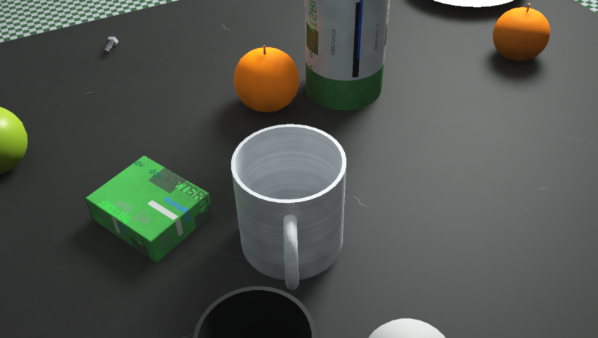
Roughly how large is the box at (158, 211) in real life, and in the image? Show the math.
Actual span ≈ 9.0 cm
Endpoints: (111, 179), (190, 233)
Apparent span = √((190 - 111)² + (233 - 179)²) = 96 px
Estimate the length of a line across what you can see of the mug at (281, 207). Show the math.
Actual span ≈ 8.5 cm
Endpoints: (236, 207), (343, 207)
Apparent span = 343 - 236 = 107 px
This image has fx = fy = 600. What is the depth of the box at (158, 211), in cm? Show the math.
Distance from the camera = focal length × actual span / apparent span = 600 × 9.0 / 96 = 56.2 cm
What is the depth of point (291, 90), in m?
0.640
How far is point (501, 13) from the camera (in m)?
0.817
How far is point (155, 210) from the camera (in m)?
0.526
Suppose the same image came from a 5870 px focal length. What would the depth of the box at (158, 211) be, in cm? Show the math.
Distance from the camera = focal length × actual span / apparent span = 5870 × 9.0 / 96 = 550.3 cm
